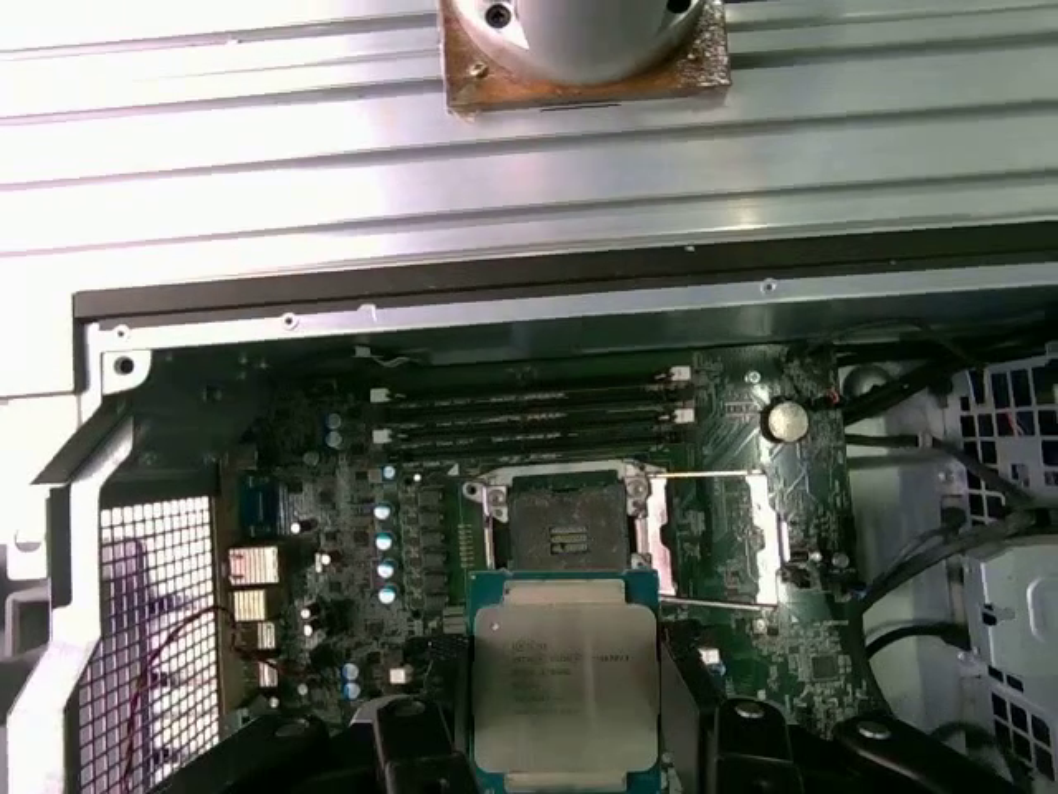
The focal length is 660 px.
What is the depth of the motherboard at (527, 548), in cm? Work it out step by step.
True size ≈ 30.2 cm
Edge pixels: (228, 559), (854, 538)
Size in the image = √((854 − 228)² + (559 − 538)²) = 626 px
Depth = focal length × true size / size in the image = 660 × 30.2 / 626 = 31.8 cm
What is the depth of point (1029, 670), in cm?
24.2
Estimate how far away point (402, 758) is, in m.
0.094
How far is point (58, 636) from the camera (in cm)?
19.6
